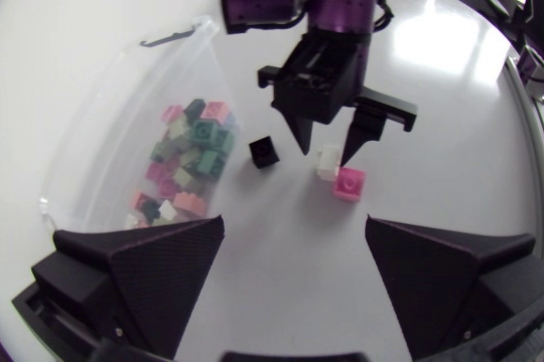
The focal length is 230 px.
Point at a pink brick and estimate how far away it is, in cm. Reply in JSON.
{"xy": [351, 177], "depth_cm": 25.1}
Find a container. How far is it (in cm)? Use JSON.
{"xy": [136, 172], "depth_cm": 15.6}
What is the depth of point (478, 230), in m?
0.205
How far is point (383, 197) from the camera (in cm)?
25.4
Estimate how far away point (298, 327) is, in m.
0.205
